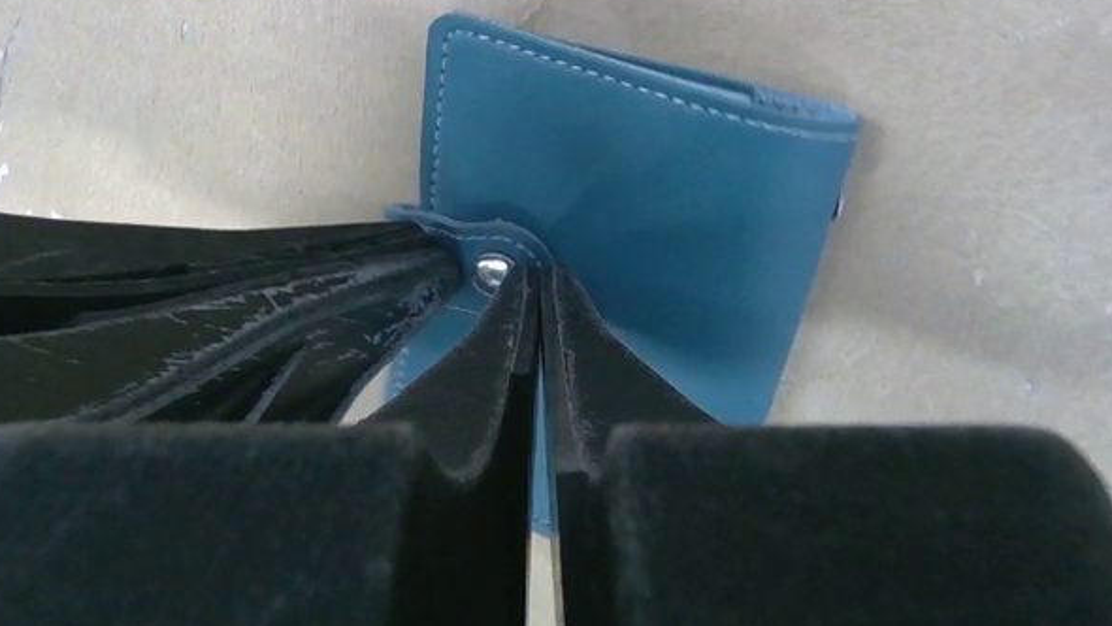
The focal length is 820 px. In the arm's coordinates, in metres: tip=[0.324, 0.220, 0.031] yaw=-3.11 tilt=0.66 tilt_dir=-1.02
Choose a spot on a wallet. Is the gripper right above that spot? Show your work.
Wallet: at (639, 172)
Spot straight below the gripper: (575, 239)
Offset right in the picture ≈ 0.017 m
Offset up in the picture ≈ 0.021 m
Picture right, in the arm's axes = (cos(yaw), sin(yaw)) = (cos(-3.11), sin(-3.11)) = (-1.000, -0.032)
Picture up, in the arm's axes = (-sin(yaw), cos(yaw)) = (0.032, -1.000)
Move = offset right × picture right + offset up × picture up = 0.017 × (-1.000, -0.032) + 0.021 × (0.032, -1.000) = (-0.016, -0.022) m
Target = tip + move = (0.324, 0.220) + (-0.016, -0.022) = (0.308, 0.198) m
Distance to move = √((-0.016)² + (-0.022)²) = 0.027 m
Lined up (within 0.02 m)? 0.027 ≥ 0.02, so no
